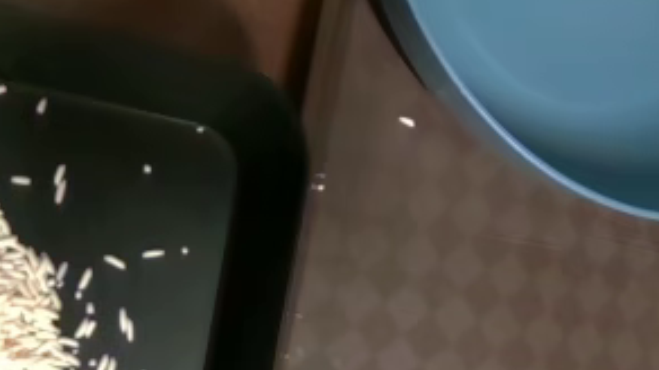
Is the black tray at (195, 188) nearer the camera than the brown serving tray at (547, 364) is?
yep
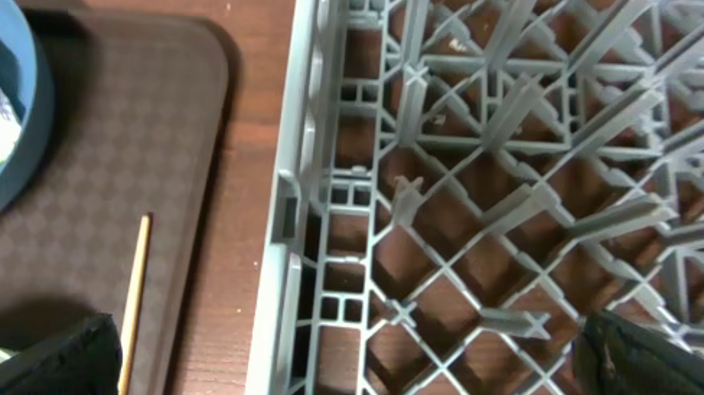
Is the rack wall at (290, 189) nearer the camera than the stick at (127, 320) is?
yep
